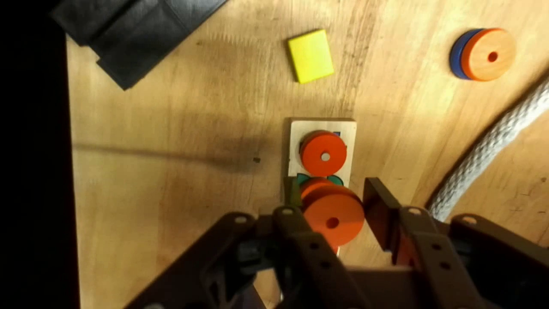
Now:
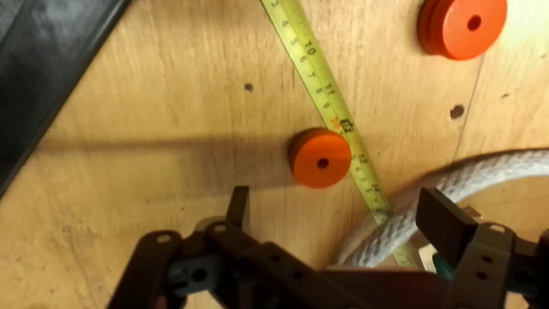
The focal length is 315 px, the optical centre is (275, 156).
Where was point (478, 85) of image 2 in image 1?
out of view
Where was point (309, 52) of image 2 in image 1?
out of view
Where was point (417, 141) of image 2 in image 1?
out of view
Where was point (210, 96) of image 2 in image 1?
out of view
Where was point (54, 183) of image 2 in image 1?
out of view
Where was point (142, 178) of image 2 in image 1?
out of view
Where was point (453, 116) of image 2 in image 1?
out of view
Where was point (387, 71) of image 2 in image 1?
out of view
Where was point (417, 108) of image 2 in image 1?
out of view
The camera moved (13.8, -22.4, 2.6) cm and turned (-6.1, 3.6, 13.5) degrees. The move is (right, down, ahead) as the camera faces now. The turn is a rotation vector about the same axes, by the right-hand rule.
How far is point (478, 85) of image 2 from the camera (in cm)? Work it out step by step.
In image 1: out of view, so can't triangulate
Depth ≈ 18.8 cm
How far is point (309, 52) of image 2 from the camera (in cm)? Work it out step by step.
In image 1: out of view, so can't triangulate
Depth ≈ 15.9 cm
